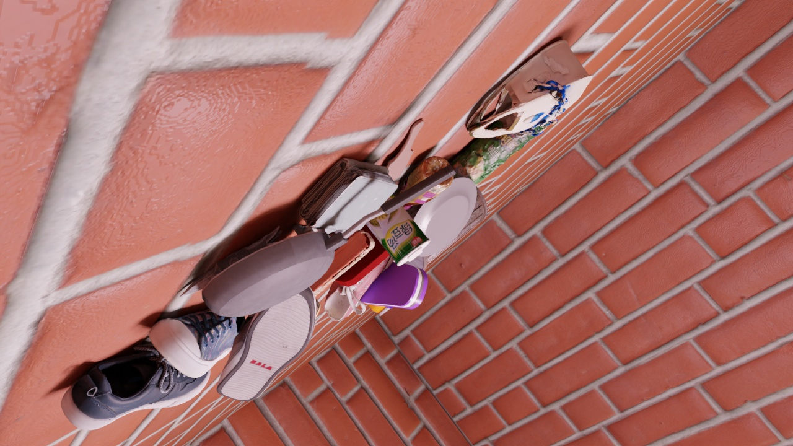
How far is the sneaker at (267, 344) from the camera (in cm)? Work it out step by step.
Edge pixels: (312, 291), (220, 394)
Actual size parallel to the image plane ≈ 22.8 cm
Size in the image = √((312 - 220)² + (394 - 291)²) = 138 px
Focal length ≈ 570 px
Distance from the camera = focal length · actual size / size in the image = 570 · 22.8 / 138 = 94.2 cm
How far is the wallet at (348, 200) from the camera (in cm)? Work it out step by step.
Edge pixels: (314, 228), (377, 165)
Actual size parallel to the image plane ≈ 11.7 cm
Size in the image = √((377 - 314)² + (228 - 165)²) = 89 px
Distance from the camera = focal length · actual size / size in the image = 570 · 11.7 / 89 = 74.9 cm
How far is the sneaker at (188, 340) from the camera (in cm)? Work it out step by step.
Edge pixels: (148, 334), (238, 334)
Actual size parallel to the image plane ≈ 12.8 cm
Size in the image = 238 - 148 = 90 px
Distance from the camera = focal length · actual size / size in the image = 570 · 12.8 / 90 = 81.1 cm
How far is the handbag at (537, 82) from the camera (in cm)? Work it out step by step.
Edge pixels: (472, 136), (576, 56)
Actual size parallel to the image plane ≈ 21.5 cm
Size in the image = √((576 - 472)² + (136 - 56)²) = 131 px
Distance from the camera = focal length · actual size / size in the image = 570 · 21.5 / 131 = 93.5 cm
